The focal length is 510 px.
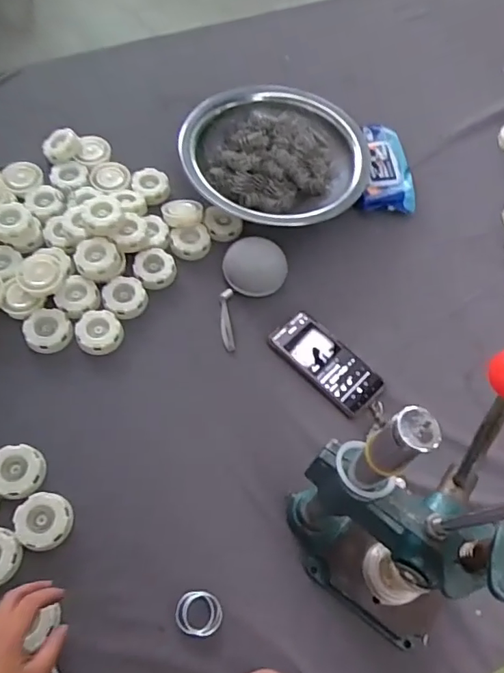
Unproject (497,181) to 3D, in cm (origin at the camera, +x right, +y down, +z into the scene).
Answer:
(48.8, -30.9, 102.6)

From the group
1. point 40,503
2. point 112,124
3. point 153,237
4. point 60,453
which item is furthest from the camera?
point 112,124

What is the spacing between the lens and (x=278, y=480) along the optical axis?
28.26 inches

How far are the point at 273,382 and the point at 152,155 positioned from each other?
59.0 cm

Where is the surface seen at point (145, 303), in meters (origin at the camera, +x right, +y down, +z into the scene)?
(-0.183, -0.056, 0.869)

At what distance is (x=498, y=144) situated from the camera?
107.9 cm

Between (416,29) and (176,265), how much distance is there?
0.968 meters

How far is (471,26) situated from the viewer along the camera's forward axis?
1295mm

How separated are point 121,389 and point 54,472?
5.99 inches

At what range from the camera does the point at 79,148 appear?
1.032 metres

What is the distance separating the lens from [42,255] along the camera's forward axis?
93.5 centimetres

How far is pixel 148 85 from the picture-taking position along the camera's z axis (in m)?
1.126

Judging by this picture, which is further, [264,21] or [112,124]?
[264,21]

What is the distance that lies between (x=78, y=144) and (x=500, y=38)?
1.050 metres

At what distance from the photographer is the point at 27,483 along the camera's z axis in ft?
2.302

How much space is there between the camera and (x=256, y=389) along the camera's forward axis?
0.780 meters

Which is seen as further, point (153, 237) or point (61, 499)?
point (153, 237)

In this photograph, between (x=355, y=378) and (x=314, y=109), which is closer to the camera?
(x=355, y=378)

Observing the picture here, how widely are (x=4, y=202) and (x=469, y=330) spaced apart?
2.917 ft

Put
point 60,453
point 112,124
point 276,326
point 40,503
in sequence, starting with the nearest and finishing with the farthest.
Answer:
1. point 40,503
2. point 60,453
3. point 276,326
4. point 112,124

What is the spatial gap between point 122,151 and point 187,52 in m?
0.335

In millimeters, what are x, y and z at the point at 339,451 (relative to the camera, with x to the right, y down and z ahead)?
(79, 104, 460)

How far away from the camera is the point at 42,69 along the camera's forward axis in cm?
102.9
